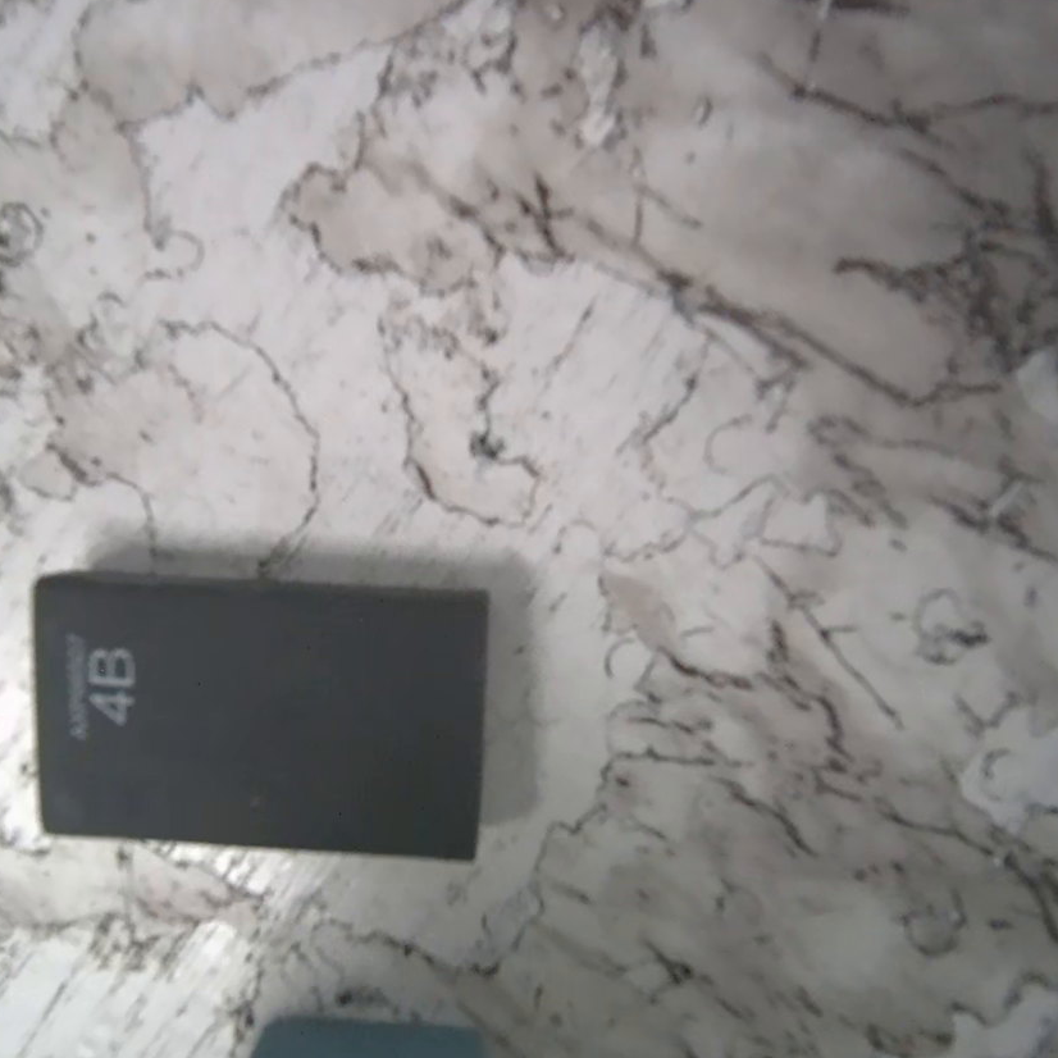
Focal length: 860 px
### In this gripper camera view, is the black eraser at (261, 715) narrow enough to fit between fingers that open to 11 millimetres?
no

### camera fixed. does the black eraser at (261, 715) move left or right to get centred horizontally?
right

